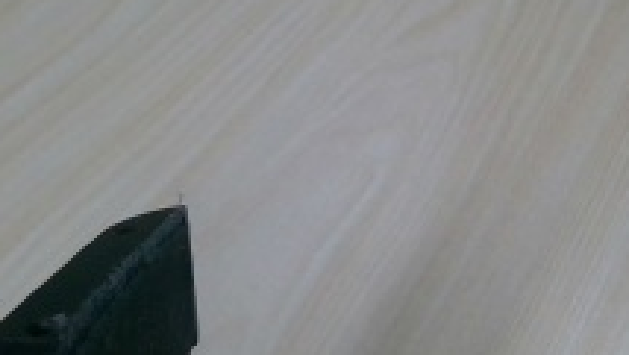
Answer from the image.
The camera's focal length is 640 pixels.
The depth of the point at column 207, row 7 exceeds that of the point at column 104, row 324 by 0.212 m.
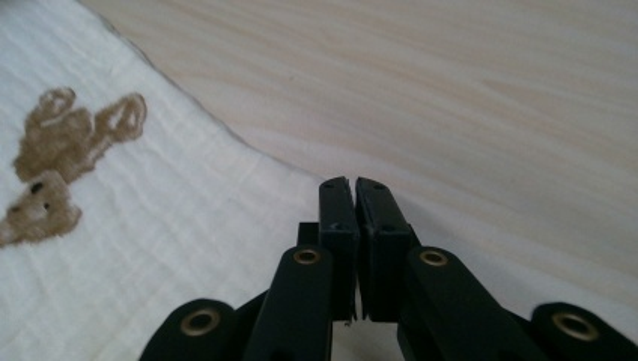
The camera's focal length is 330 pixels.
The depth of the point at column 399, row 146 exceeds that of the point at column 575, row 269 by 0.028 m.
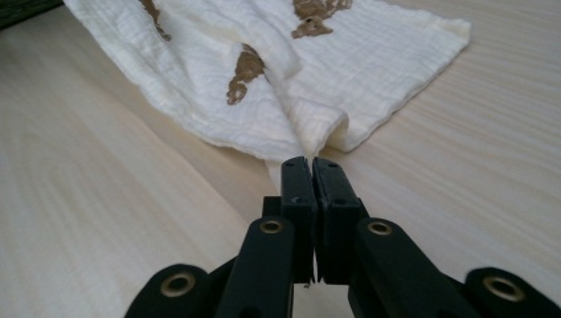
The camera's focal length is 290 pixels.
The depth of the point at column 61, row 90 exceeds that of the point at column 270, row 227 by 0.175 m.
